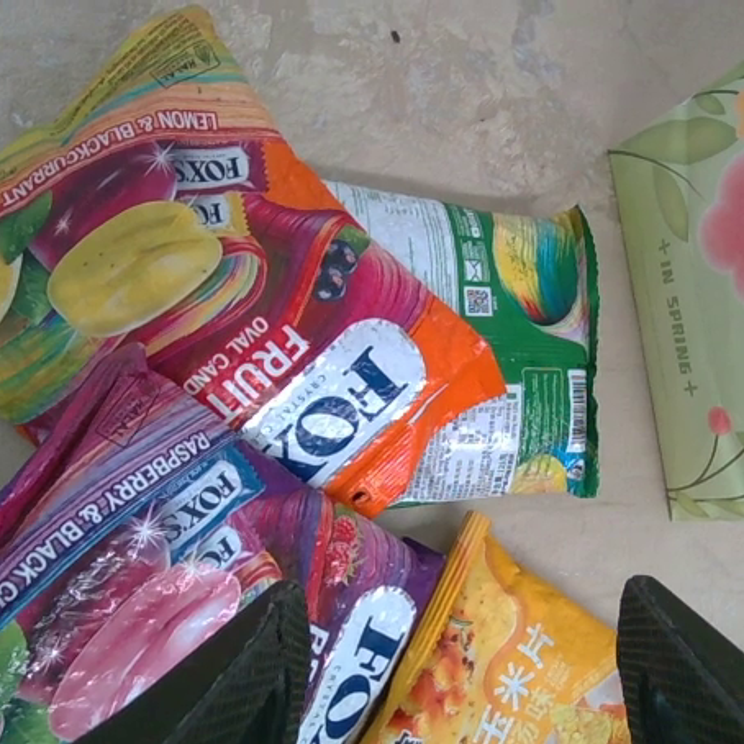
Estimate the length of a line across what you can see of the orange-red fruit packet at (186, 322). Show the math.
Real size ≈ 14.8 cm
Edge pixels: (27, 134), (332, 495)
Size in pixels = √((332 - 27)² + (495 - 134)²) = 473 px
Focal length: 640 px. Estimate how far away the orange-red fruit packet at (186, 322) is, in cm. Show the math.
Distance from the camera = focal length · real size / size in pixels = 640 · 14.8 / 473 = 20.0 cm
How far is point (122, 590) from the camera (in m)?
0.16
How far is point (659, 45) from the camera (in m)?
0.39
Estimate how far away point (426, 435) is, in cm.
23.6
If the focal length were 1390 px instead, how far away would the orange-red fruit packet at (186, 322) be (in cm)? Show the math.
Distance from the camera = focal length · real size / size in pixels = 1390 · 14.8 / 473 = 43.5 cm
